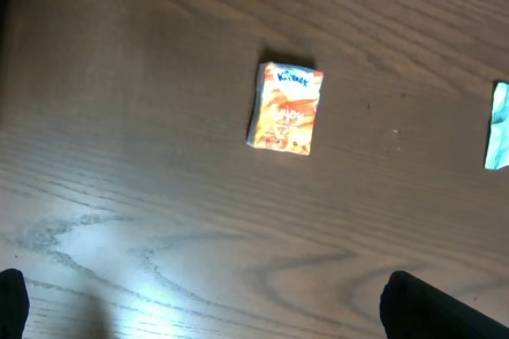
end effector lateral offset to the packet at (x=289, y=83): Right by 7 centimetres.
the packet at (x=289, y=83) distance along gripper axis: 23 centimetres.
